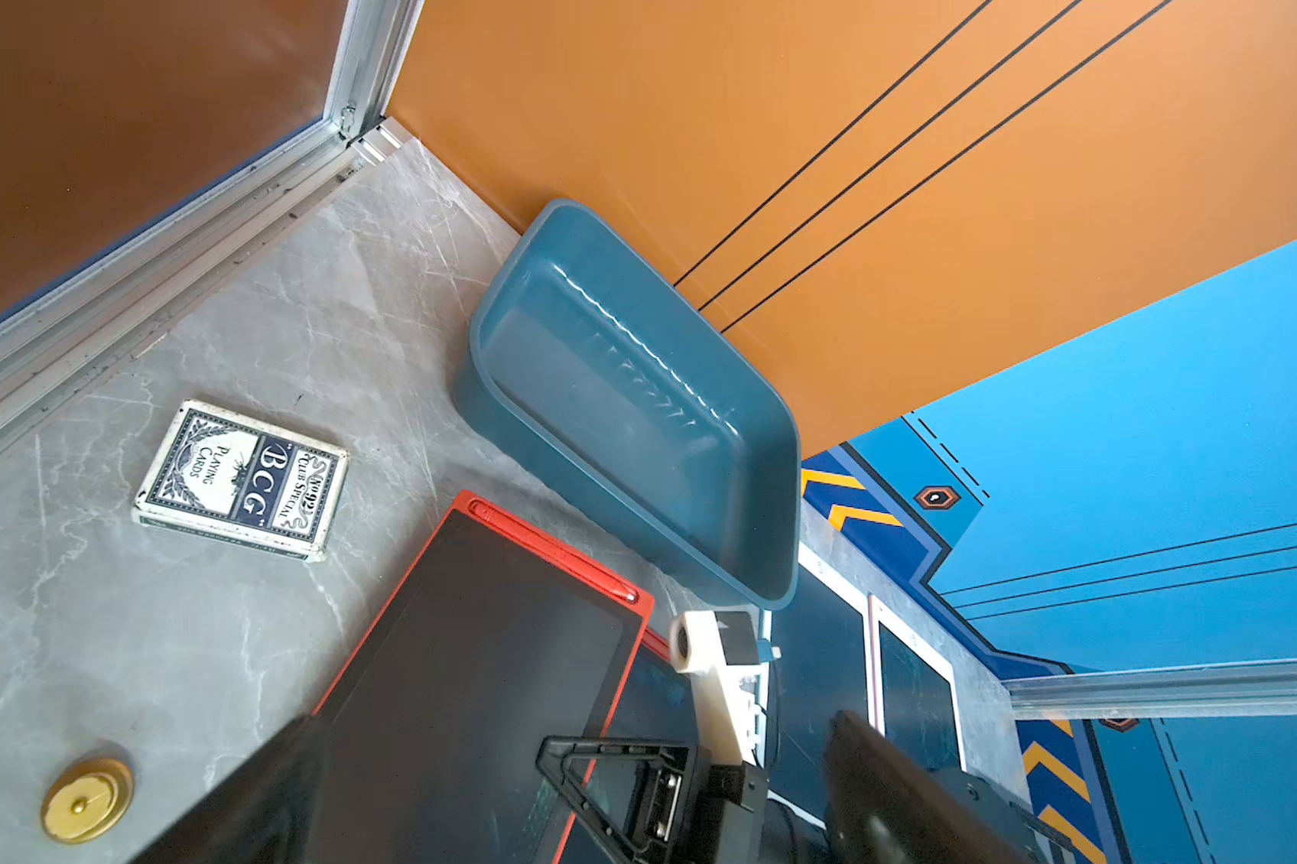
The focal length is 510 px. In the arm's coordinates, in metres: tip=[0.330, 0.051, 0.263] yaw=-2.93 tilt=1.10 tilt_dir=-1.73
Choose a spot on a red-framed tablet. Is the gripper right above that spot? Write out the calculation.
Red-framed tablet: at (494, 654)
Where the gripper would land: (305, 753)
Error right in the picture ≈ 0.086 m
Error up in the picture ≈ 0.048 m
Picture right, in the arm's axes = (cos(yaw), sin(yaw)) = (cos(-2.93), sin(-2.93)) = (-0.978, -0.210)
Picture up, in the arm's axes = (-sin(yaw), cos(yaw)) = (0.210, -0.978)
Move = error right * picture right + error up * picture up = 0.086 * (-0.978, -0.210) + 0.048 * (0.210, -0.978) = (-0.074, -0.065) m
Target = tip + move = (0.330, 0.051) + (-0.074, -0.065) = (0.256, -0.014) m
Distance to move = sqrt((-0.074)^2 + (-0.065)^2) = 0.098 m
Lined up (within 0.02 m)? 0.098 >= 0.02, so no
